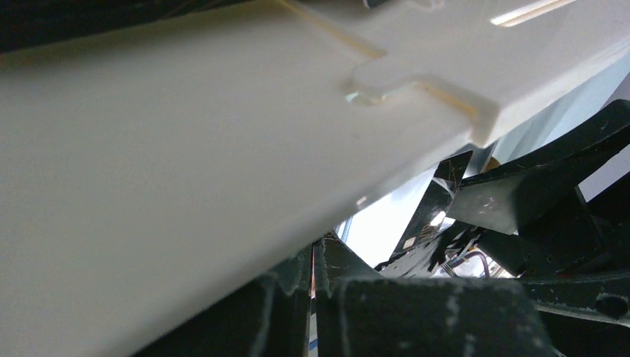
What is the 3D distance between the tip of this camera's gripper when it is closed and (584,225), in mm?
150

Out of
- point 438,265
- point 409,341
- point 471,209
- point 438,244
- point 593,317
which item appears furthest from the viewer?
point 438,265

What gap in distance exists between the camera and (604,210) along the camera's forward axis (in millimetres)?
176

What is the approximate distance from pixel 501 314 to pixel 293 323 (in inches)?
1.26

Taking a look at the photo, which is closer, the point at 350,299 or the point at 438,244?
the point at 350,299

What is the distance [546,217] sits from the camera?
0.652 feet

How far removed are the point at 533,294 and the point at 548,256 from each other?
6.4cm

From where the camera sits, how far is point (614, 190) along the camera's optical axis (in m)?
0.179

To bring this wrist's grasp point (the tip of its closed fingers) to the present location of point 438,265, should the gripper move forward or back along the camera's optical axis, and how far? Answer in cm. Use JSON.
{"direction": "forward", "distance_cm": 22.6}

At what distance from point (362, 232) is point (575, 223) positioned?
0.120m

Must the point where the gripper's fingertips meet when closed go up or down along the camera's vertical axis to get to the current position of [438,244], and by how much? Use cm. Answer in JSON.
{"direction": "down", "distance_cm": 4.9}

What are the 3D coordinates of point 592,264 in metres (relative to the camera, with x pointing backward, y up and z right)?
(-0.165, -0.044, 0.143)

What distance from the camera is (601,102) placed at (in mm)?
439

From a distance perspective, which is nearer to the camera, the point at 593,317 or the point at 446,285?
the point at 446,285

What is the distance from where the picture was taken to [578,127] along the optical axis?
0.576ft

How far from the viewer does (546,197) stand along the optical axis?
191 millimetres

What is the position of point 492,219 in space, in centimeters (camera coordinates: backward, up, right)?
(-21.1, -2.7, 11.6)

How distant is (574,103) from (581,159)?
245 millimetres

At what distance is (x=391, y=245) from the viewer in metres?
0.209

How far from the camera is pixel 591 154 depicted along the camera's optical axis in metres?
0.167

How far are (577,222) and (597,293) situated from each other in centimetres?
6.7

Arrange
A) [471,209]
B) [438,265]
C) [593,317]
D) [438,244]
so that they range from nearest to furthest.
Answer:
[593,317], [471,209], [438,244], [438,265]

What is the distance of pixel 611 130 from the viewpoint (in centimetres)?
15.9

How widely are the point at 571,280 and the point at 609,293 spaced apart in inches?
0.50

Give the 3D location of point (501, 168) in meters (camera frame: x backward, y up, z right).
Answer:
(-0.192, 0.006, 0.111)

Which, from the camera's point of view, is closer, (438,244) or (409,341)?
(409,341)

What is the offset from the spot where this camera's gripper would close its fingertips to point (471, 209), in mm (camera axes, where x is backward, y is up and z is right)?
(-58, -1, 102)
